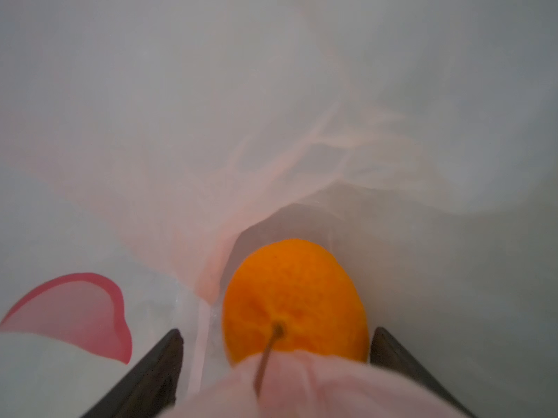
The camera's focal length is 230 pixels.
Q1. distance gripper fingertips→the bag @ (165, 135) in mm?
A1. 192

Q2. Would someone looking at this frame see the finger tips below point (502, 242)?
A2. yes

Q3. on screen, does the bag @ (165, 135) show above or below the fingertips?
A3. above

